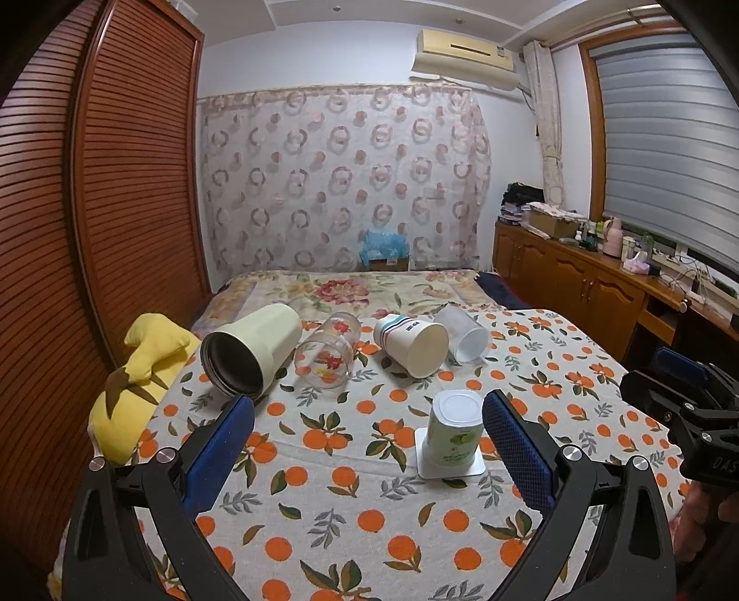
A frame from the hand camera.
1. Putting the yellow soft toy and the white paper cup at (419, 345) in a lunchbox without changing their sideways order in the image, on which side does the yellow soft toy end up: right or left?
Left
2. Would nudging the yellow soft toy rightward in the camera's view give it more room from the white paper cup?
No
